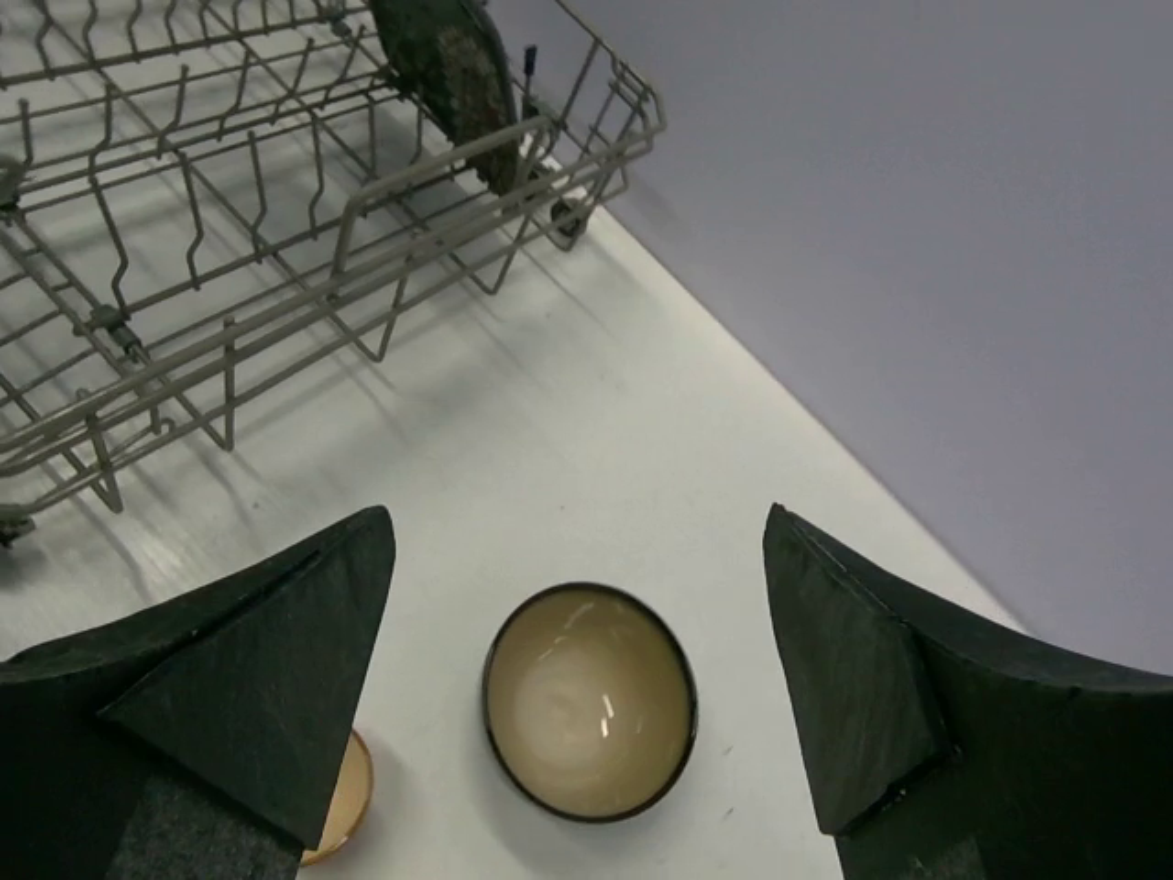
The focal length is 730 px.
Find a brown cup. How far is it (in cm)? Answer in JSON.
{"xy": [589, 688], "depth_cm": 44.5}
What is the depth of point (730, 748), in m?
0.47
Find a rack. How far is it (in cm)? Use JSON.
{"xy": [230, 209], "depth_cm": 49.3}
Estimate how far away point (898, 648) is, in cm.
8.1
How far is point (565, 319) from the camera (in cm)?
59.7
